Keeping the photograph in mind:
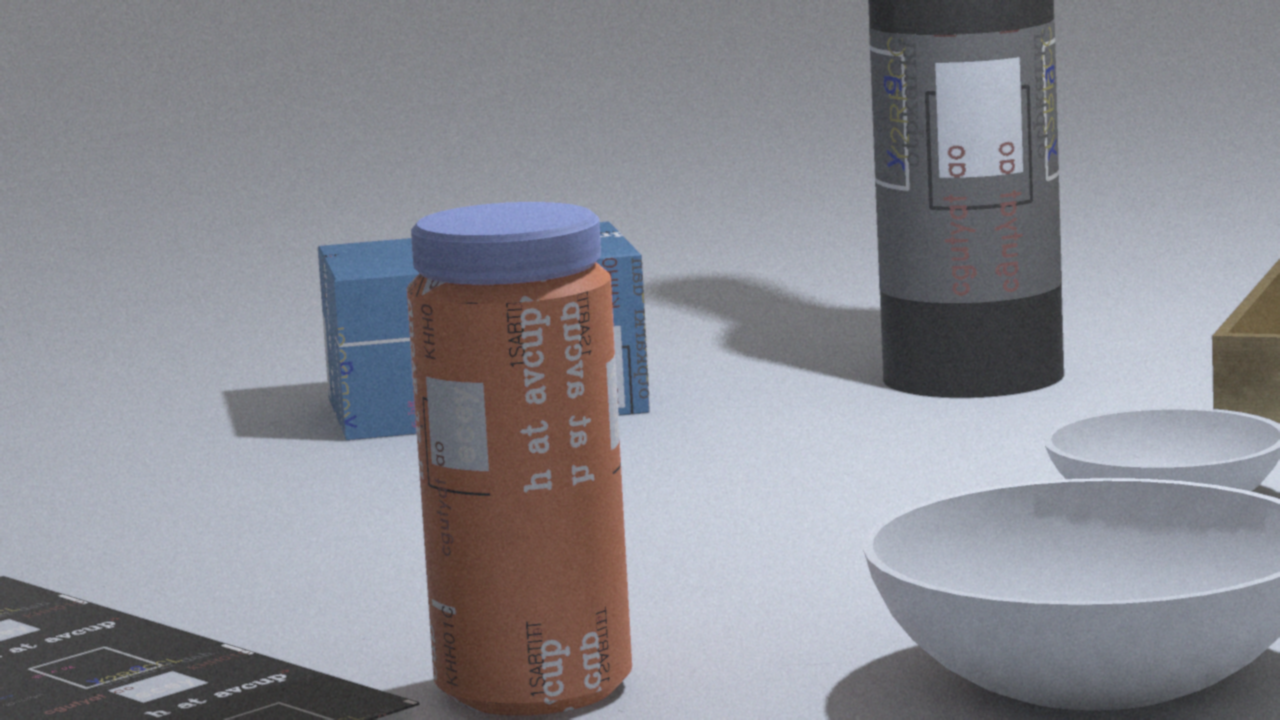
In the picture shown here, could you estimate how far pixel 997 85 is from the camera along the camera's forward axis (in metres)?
1.462

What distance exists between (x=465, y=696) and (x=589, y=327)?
121 millimetres

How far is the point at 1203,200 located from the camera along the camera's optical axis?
188.9cm

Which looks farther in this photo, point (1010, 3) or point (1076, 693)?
point (1010, 3)

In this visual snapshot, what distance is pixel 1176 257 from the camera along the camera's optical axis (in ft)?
5.736

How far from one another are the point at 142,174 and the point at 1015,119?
0.817 metres

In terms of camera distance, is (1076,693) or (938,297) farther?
(938,297)

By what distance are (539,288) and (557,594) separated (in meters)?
0.094

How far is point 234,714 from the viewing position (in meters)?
1.101

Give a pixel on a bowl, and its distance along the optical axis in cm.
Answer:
[1167,444], 134.3 cm

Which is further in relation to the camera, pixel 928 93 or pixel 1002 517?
pixel 928 93

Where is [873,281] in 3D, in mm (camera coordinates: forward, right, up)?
(1731, 111, 37)

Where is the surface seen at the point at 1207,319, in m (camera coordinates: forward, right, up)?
(1.610, 0.252, 0.018)

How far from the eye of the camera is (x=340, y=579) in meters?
1.275

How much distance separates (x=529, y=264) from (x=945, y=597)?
0.518 ft

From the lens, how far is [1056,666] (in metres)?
1.058

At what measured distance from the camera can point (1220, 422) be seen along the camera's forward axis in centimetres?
133.8

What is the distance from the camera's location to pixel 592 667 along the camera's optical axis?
111.2cm
